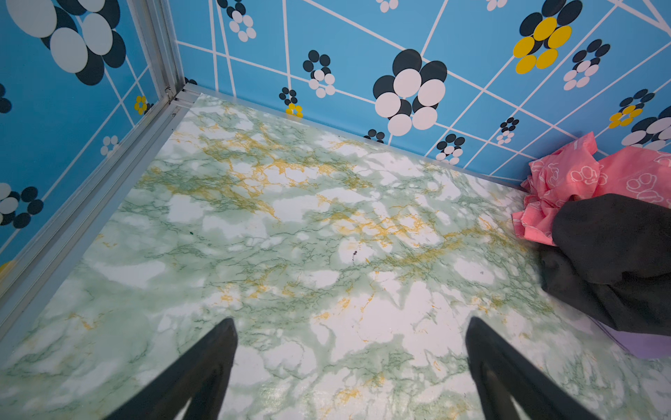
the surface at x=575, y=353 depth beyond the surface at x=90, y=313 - 16.0 centimeters
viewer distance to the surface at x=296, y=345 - 27.8 centimeters
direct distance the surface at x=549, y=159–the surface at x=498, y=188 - 12.8 centimeters
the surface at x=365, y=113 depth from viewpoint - 52.3 centimeters
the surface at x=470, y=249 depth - 45.2 centimeters
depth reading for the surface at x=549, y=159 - 57.3 centimeters
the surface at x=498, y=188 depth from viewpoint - 59.7 centimeters
